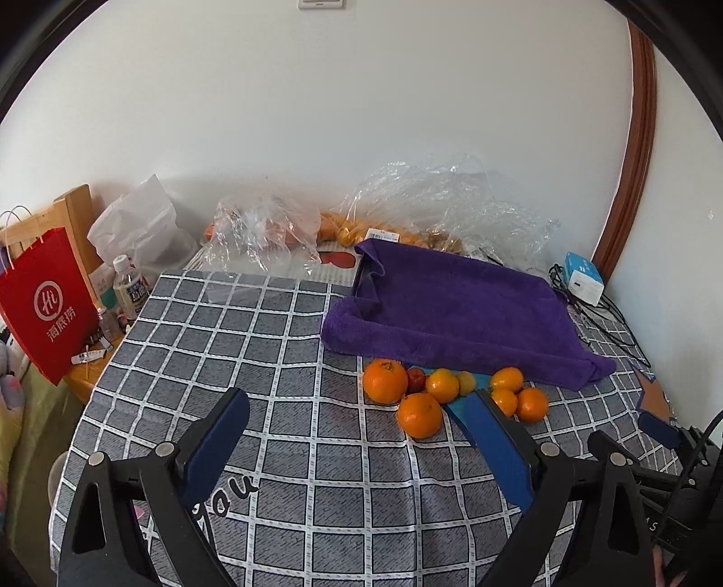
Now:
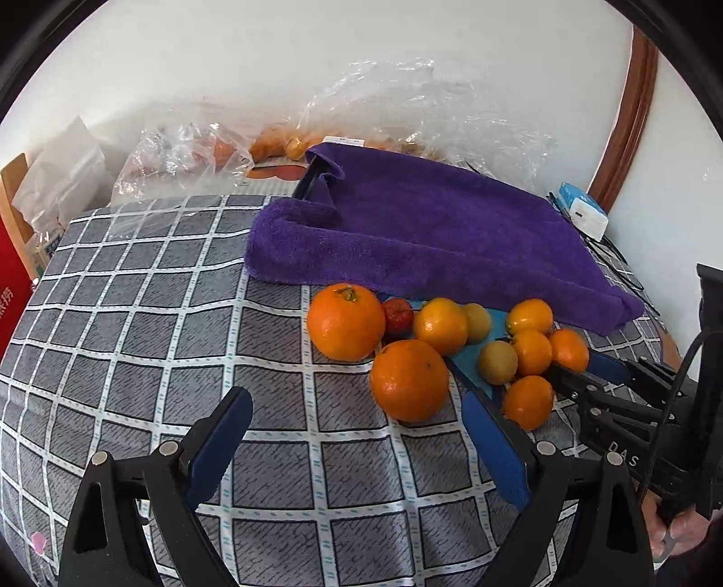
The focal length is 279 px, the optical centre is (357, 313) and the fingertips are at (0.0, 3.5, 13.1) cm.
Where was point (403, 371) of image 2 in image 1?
[415, 409]
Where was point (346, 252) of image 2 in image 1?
[386, 337]
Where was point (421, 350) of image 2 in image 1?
[427, 398]
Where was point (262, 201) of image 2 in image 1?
[325, 288]
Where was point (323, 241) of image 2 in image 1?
[373, 331]
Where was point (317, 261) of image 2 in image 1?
[368, 342]
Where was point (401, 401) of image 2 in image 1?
[413, 425]
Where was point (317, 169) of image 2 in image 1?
[364, 265]
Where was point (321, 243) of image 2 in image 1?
[371, 332]
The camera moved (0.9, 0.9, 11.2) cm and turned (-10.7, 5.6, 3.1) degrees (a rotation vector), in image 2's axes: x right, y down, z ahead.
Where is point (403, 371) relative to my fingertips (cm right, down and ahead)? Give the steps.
Match in image 1: (415, 409)
Lens distortion: too large to triangulate
Estimated depth ≈ 12.1 cm
Right of the camera = (x - centre x) * depth / focal length = (403 - 357) * 12.1 / 279 = 2.0 cm
Down from the camera = (y - centre y) * depth / focal length = (371 - 313) * 12.1 / 279 = 2.5 cm
From the fingertips = (right, down, depth) - fingertips = (2.0, 2.5, 12.1) - (0.0, 3.5, 13.1) = (2.0, -1.0, -1.0) cm
Between the fingers? maybe
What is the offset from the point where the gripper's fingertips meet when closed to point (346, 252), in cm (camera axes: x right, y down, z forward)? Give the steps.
Match in image 1: (386, 337)
Lens distortion: small
Corrected for the turn = (386, 337) rotated by (10.7, -5.6, -3.1) degrees = (358, 284)
Parallax in y = 284 - 252 = 32 px
Pixels from centre = 284 - 313 = -29 px
Depth = (focal length * move down - pixels from centre * move ahead) / parallax = (279 * 0.9 - (-29) * 11.2) / 32 = (251.1 - (-324.8)) / 32 = 575.9 / 32 = 18.0 cm
Right of the camera = (x - centre x) * depth / focal length = (346 - 357) * 18.0 / 279 = -0.7 cm
Down from the camera = (y - centre y) * depth / focal length = (252 - 313) * 18.0 / 279 = -3.9 cm
From the fingertips = (right, down, depth) - fingertips = (-0.7, -3.9, 18.0) - (0.0, 3.5, 13.1) = (-0.7, -7.4, 4.9) cm
Between the fingers? no
